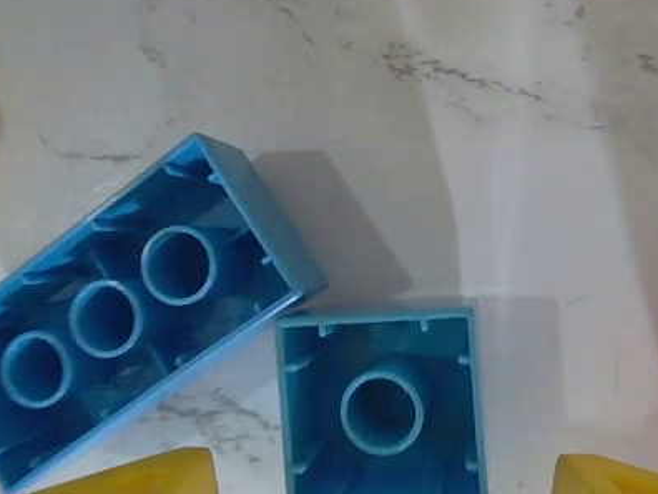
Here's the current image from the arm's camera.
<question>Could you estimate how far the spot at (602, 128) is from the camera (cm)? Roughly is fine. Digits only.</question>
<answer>11</answer>
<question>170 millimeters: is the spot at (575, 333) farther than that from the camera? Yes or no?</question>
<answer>No</answer>
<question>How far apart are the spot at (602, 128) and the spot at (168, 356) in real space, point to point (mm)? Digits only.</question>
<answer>88</answer>
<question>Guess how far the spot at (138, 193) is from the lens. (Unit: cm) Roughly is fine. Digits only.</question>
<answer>11</answer>
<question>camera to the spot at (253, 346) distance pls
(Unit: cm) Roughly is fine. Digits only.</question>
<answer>13</answer>
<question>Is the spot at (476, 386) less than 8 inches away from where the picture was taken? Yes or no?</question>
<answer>Yes</answer>
